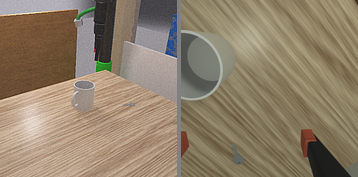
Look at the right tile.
- From the fingertips, how far forward (along the gripper axis) is the key near 236,156 in inches? Digits only.
= 7.1
- Given the gripper's current pointing direction, how far ahead of the fingertips is the mug near 190,61 in inches? Digits only.
= 7.2
- In the wrist-mounted camera's frame, is an up or a down shift needed to point at the mug near 190,61?
= up
- Would you need to slide right to line up with the mug near 190,61? True or false?
= False.
- Do I correct left or right to get aligned with the key near 236,156?
= left
